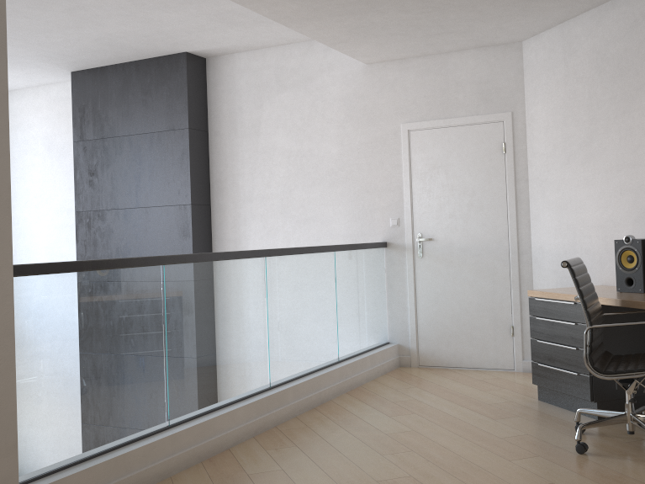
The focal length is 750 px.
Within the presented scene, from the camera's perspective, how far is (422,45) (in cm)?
603

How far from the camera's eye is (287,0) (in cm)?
478

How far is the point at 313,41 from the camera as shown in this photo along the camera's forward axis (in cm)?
690

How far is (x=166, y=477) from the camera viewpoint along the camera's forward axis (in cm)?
375

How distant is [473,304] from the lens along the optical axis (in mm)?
6266

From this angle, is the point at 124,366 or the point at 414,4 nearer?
the point at 124,366

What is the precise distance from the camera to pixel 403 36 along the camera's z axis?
5749mm

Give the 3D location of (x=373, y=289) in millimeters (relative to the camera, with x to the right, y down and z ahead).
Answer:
(439, 408, 6374)

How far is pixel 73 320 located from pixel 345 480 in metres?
1.47

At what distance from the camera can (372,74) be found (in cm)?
663

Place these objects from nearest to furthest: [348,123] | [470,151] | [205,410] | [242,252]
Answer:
[205,410]
[242,252]
[470,151]
[348,123]

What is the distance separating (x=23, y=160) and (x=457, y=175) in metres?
5.18

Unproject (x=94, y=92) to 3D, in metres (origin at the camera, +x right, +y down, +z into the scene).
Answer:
(-2.35, -1.55, 7.72)

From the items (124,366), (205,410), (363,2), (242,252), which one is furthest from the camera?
(363,2)

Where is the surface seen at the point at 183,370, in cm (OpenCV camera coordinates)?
(-75, 69, 406)

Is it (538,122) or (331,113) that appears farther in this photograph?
(331,113)

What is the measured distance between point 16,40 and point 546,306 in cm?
503

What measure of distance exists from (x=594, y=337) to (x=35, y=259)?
6.67 m

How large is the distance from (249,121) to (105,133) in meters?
1.57

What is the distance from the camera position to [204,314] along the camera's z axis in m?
4.24

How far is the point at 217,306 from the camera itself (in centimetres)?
435

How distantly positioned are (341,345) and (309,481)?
7.26 ft

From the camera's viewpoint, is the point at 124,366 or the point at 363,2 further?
the point at 363,2
